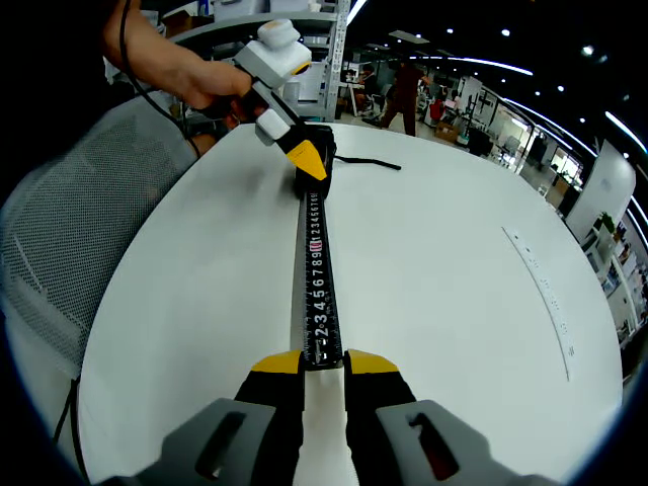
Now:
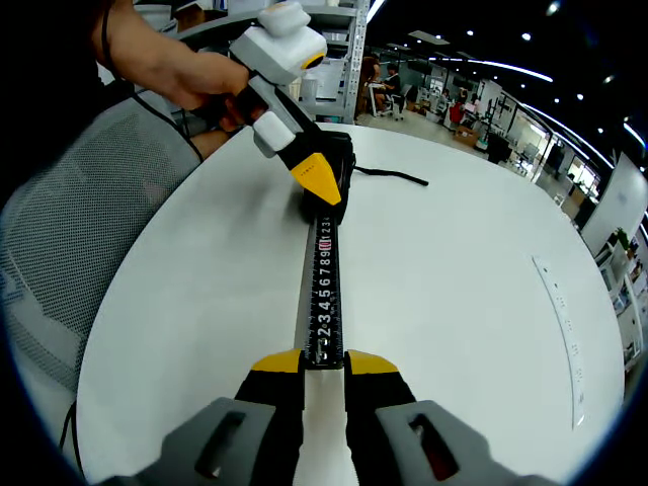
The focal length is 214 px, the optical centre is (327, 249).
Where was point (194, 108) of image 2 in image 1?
[203, 107]
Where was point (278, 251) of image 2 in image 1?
[276, 220]
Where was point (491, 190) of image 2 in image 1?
[464, 174]
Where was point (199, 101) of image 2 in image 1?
[209, 101]
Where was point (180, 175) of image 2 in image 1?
[179, 171]
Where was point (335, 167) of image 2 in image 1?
[321, 152]
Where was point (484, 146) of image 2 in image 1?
[465, 141]
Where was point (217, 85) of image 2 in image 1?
[226, 88]
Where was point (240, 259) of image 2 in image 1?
[244, 228]
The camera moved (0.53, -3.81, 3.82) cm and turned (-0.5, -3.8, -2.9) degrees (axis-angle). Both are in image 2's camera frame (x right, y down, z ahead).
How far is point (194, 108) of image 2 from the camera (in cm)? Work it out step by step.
Match in image 1: (203, 107)
Lens distortion: too large to triangulate
Depth by eye ~ 14.8 cm
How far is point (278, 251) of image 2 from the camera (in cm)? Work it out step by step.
Match in image 1: (276, 220)
Lens distortion: small
Without the rotation = (276, 220) rotated by (0.5, 3.8, 2.9) degrees = (292, 216)
Disparity in y = 216 - 251 = -35 px
Pixels from centre = 216 - 249 = -33 px
Depth = (focal length * move down - pixels from centre * move ahead) / disparity = (214 * (-3.81) - (-33) * 3.82) / (-35) = (-815.34 - (-126.06)) / (-35) = -689.28 / (-35) = 19.7 cm
